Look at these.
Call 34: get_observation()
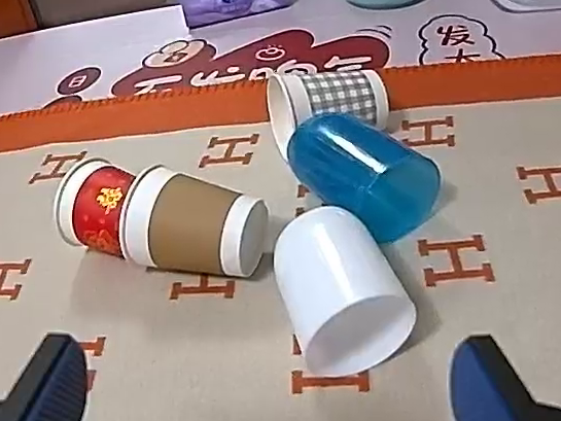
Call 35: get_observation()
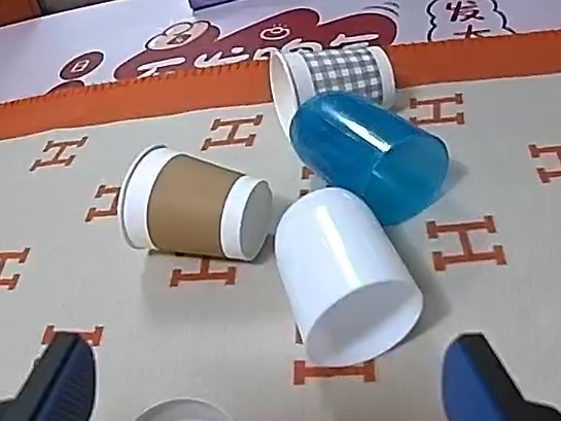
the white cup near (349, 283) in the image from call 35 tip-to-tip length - 10.1 centimeters
